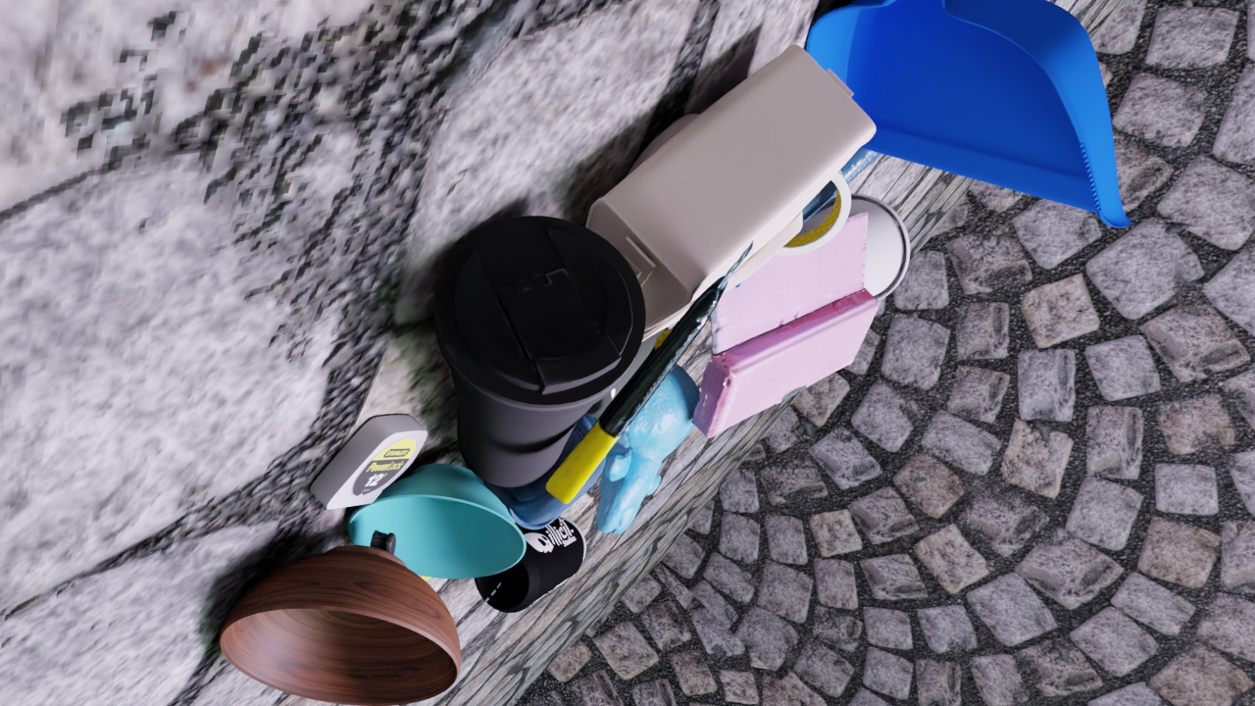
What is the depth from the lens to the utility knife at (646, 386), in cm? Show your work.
Opposite edges: (752, 248), (551, 495)
Actual size across the view: about 17.8 cm
Size in pixels = sqrt((752 - 551)^2 + (495 - 248)^2) = 318 px
Focal length: about 900 px
Distance = focal length * actual size / size in pixels = 900 * 17.8 / 318 = 50.4 cm
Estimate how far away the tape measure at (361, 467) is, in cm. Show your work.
Opposite edges: (325, 508), (416, 418)
Actual size across the view: about 7.8 cm
Size in pixels = sqrt((416 - 325)^2 + (508 - 418)^2) = 128 px
Distance = focal length * actual size / size in pixels = 900 * 7.8 / 128 = 54.8 cm
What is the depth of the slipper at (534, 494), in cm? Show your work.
Opposite edges: (492, 492), (597, 419)
Actual size across the view: about 10.1 cm
Size in pixels = sqrt((597 - 492)^2 + (492 - 419)^2) = 128 px
Distance = focal length * actual size / size in pixels = 900 * 10.1 / 128 = 71.0 cm
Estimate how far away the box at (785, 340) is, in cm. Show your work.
Opposite edges: (866, 215), (709, 437)
Actual size across the view: about 26.2 cm
Size in pixels = sqrt((866 - 709)^2 + (437 - 215)^2) = 272 px
Distance = focal length * actual size / size in pixels = 900 * 26.2 / 272 = 86.7 cm
